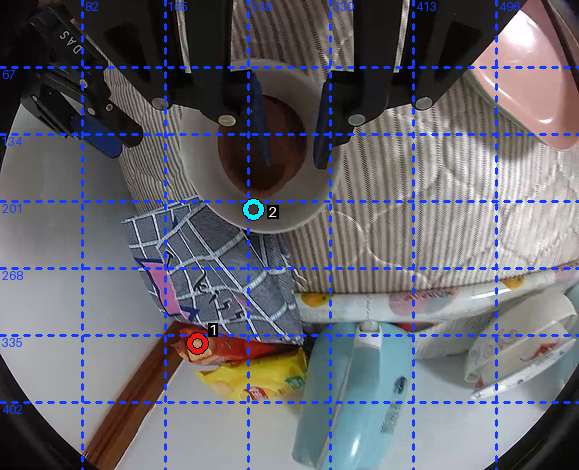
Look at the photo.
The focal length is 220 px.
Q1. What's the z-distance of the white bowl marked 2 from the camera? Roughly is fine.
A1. 0.17 m or so.

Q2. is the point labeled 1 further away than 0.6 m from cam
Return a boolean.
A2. False

